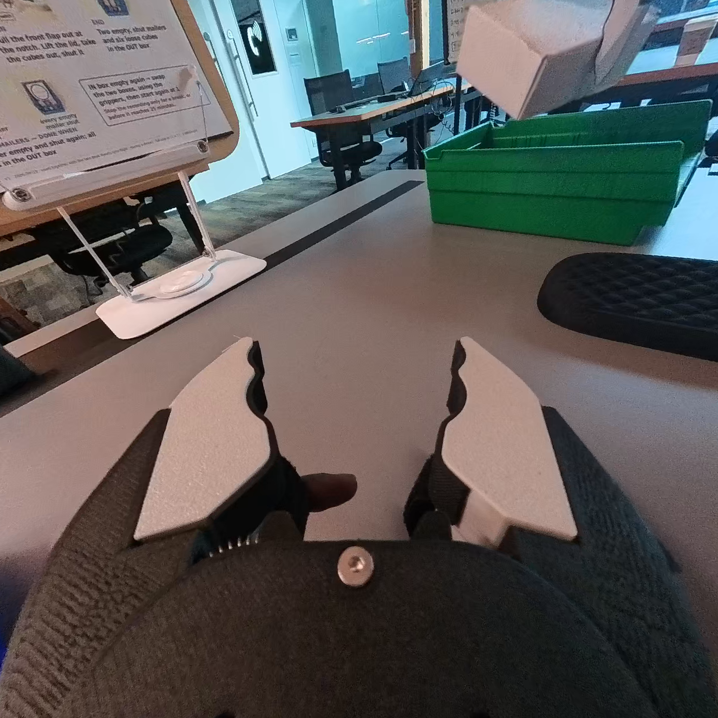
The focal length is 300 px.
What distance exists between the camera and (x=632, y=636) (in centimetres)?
4.5

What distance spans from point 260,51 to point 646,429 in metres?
5.858

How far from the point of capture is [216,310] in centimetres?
39.6

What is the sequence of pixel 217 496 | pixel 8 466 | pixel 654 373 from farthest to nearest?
1. pixel 8 466
2. pixel 654 373
3. pixel 217 496

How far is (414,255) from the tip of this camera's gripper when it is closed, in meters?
0.318

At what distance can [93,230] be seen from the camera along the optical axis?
1.304 m

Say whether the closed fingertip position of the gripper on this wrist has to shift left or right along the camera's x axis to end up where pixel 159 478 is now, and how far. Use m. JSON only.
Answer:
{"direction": "left", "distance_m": 0.044}

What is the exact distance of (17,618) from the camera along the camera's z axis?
165 mm

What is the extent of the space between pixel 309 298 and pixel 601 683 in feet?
1.228

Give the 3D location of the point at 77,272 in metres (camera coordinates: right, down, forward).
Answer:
(-1.520, -0.470, 1.630)

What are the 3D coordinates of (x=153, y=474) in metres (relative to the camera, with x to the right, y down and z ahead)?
(-0.047, 0.026, 0.069)

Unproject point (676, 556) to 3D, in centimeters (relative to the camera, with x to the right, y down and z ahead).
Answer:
(15.0, 9.3, 14.2)

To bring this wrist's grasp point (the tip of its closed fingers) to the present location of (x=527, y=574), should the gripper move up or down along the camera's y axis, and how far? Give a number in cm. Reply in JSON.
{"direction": "down", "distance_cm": 4.4}

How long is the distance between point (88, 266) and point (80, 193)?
164.7cm

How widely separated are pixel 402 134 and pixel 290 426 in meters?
3.929

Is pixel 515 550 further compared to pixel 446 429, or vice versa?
pixel 446 429

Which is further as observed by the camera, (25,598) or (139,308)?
(139,308)

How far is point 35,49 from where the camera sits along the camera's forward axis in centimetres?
28.9

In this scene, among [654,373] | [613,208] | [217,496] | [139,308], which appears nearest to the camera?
[217,496]

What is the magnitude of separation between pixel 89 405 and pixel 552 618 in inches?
15.09

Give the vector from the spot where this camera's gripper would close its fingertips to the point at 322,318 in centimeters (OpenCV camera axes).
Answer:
(-4.1, -3.7, 19.8)

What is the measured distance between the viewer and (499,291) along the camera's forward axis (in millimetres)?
324

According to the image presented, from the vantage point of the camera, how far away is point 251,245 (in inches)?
22.07

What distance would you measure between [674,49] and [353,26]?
15.111 feet

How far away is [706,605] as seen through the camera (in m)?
0.129

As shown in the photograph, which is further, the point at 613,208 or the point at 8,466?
the point at 613,208

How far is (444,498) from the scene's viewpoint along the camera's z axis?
73mm
